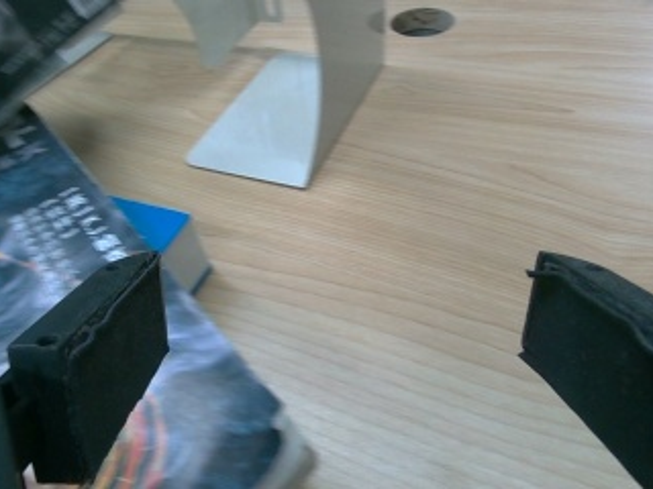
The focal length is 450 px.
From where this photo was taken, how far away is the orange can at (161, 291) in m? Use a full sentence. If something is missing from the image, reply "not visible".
not visible
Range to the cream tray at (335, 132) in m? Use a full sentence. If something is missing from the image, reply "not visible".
not visible
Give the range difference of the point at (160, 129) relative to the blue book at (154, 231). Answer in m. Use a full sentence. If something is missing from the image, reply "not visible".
Compared with the blue book at (154, 231), the point at (160, 129) is farther from the lens by 0.117 m.
